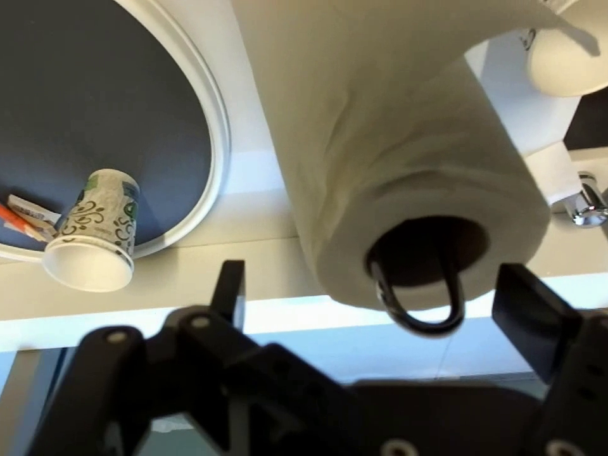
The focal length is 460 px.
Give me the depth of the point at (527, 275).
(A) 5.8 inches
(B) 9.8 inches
(A)
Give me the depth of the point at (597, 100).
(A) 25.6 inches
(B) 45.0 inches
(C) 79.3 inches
(A)
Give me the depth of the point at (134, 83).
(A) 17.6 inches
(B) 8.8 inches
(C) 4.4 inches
(A)
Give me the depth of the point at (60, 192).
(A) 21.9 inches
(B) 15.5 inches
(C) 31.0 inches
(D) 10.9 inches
(A)
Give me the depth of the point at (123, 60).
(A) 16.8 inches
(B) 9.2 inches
(A)
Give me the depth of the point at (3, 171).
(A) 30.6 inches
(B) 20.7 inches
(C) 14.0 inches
(B)
